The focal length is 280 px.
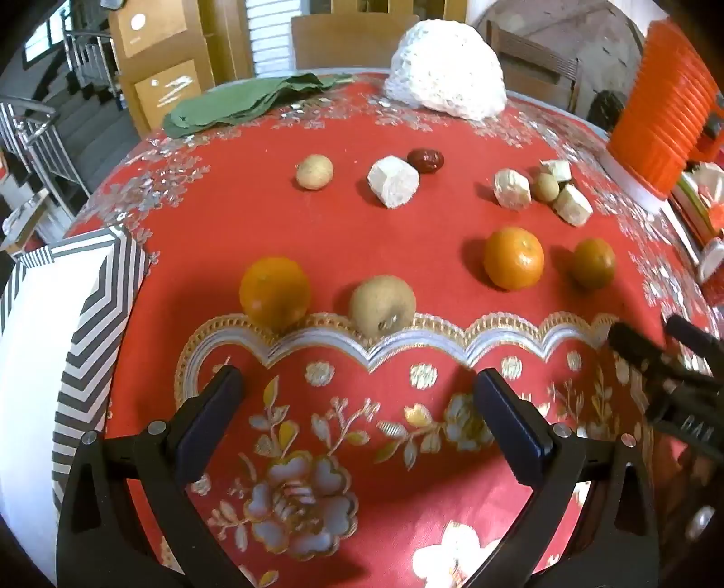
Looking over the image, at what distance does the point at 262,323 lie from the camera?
116 mm

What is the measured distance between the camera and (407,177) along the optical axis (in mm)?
159

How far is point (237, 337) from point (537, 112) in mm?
541

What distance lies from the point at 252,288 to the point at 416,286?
79 millimetres

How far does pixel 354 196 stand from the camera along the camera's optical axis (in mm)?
177

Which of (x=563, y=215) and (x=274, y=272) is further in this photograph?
(x=563, y=215)

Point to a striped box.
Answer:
(97, 316)

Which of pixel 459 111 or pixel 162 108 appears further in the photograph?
pixel 162 108

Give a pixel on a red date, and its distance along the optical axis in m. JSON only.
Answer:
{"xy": [425, 159], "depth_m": 0.180}

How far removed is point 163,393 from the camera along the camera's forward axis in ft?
0.350

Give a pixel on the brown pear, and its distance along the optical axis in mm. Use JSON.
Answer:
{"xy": [383, 303], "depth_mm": 108}

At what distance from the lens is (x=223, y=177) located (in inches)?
7.69

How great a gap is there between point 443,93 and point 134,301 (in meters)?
0.336

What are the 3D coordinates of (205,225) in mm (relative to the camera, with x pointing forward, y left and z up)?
(165, 104, 47)

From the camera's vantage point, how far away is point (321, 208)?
171 mm

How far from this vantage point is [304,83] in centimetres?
26.9

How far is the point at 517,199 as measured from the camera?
16.2 cm

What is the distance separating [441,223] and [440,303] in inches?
2.31

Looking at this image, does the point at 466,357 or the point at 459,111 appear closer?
the point at 466,357

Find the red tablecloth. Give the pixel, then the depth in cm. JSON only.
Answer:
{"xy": [407, 235], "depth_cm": 15.8}

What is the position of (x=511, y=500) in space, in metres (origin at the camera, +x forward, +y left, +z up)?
(0.083, -0.067, -0.090)
